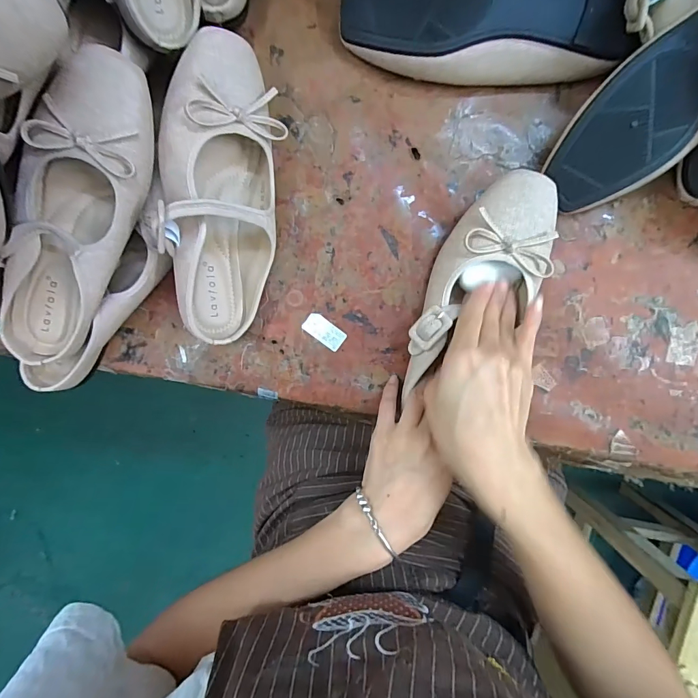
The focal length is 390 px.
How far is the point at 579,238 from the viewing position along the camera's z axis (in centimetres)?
35.4

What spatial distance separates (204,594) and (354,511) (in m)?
0.14

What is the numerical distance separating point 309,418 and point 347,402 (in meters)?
0.11

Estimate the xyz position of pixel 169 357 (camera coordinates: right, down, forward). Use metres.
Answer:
(-0.173, 0.008, 0.378)

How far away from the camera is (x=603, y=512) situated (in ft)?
2.72

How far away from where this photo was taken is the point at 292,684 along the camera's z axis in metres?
0.21

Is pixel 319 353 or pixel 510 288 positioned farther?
pixel 319 353

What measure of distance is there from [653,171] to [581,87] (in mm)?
101

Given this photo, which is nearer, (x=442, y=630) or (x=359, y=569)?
(x=442, y=630)

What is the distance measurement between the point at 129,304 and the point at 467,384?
290mm

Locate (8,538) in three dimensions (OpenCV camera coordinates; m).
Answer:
(-1.057, 0.589, 1.216)

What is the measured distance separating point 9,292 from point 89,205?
0.09 meters

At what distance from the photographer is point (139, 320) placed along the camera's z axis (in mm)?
378

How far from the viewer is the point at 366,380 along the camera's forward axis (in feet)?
1.24

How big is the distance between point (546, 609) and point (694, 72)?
1.303 feet

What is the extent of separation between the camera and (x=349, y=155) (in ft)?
1.16

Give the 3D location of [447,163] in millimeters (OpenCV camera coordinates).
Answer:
(88, -166, 352)

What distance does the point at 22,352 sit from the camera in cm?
32.8

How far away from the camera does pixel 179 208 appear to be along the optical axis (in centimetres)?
28.8

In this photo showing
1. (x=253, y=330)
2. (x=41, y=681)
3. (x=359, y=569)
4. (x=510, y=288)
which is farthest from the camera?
(x=253, y=330)

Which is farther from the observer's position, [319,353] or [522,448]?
[319,353]

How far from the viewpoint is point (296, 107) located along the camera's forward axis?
353 mm

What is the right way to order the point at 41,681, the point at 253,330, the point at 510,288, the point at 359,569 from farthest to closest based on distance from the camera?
the point at 253,330
the point at 510,288
the point at 359,569
the point at 41,681
